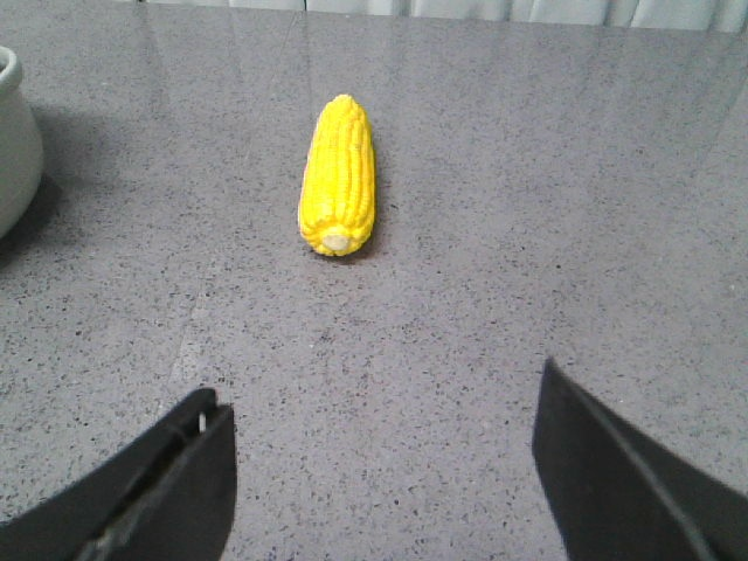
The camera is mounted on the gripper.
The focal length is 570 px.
Planning a pinch grasp: is the corn narrower than the 10 cm finger gap?
yes
What's the range from the camera to the corn?
~37.1 cm
